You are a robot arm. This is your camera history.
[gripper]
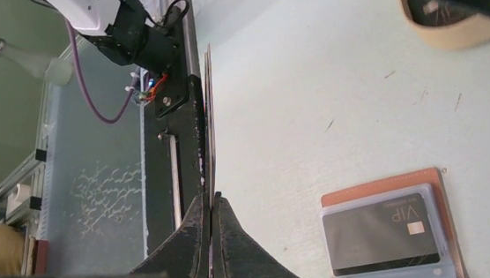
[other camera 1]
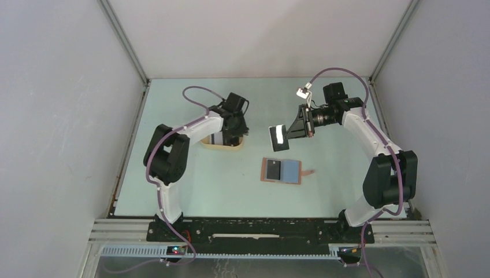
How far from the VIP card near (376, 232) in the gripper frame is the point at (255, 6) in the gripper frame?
34.8 centimetres
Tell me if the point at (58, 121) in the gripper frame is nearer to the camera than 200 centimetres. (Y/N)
Y
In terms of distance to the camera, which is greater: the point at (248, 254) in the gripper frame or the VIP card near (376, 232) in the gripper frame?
the VIP card near (376, 232) in the gripper frame
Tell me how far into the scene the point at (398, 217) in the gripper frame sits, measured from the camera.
31.2 centimetres
